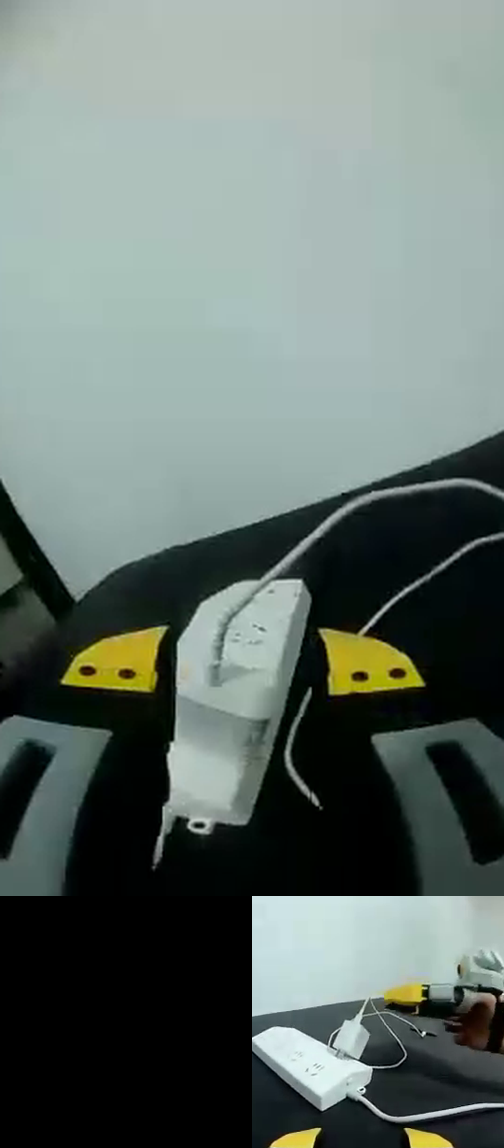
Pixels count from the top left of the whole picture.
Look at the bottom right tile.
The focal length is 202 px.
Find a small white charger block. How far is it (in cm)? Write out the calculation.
Location: (354, 1039)
Edges: (345, 1053), (360, 1022)
Apparent size = √((360 − 345)² + (1053 − 1022)²) = 34 px
Real size ≈ 4.9 cm
Depth = focal length × real size ÷ apparent size = 202 × 4.9 ÷ 34 = 29.1 cm
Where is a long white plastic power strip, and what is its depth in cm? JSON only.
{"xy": [304, 1064], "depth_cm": 26.8}
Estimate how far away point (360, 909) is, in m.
0.67
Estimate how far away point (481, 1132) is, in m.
0.21
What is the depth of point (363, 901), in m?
0.67
